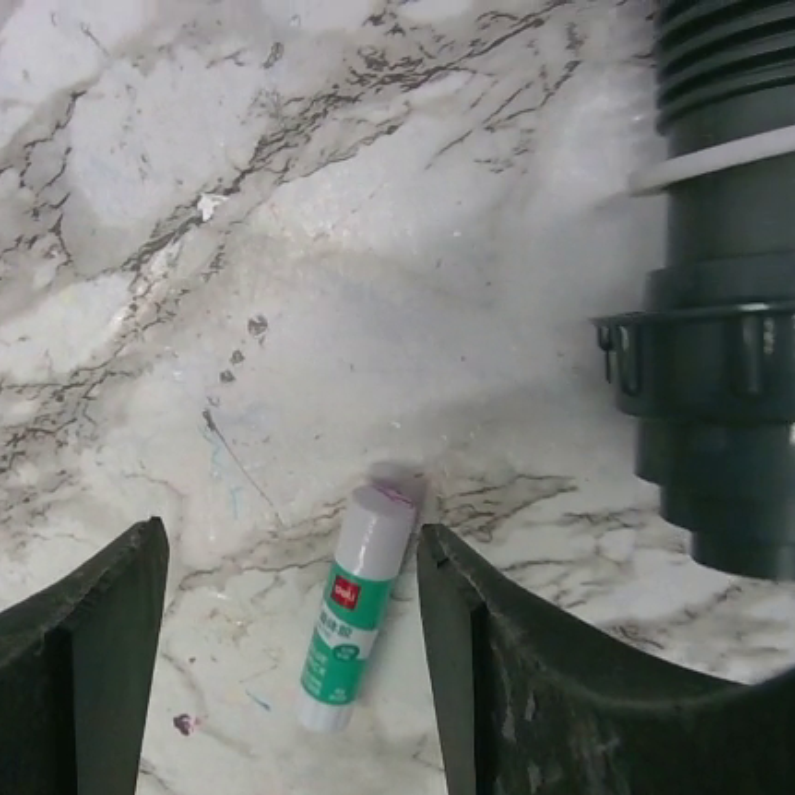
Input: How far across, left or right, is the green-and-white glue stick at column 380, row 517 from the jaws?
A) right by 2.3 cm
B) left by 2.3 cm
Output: A
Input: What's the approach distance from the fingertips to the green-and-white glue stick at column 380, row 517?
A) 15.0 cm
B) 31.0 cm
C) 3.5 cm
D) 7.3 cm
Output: C
